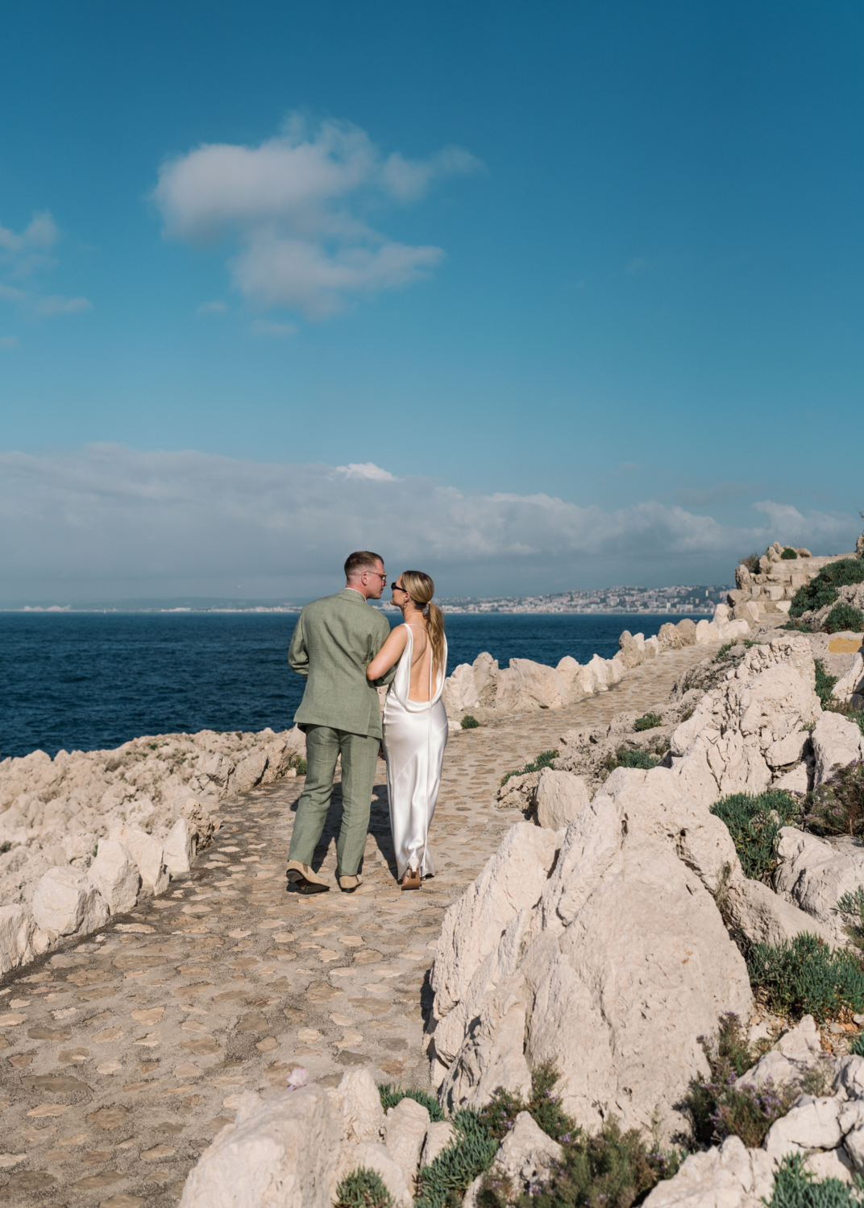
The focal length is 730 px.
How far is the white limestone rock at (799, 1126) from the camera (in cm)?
231.1
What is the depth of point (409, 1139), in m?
2.87
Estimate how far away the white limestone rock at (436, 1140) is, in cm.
278.5
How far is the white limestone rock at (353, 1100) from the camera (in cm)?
287.7
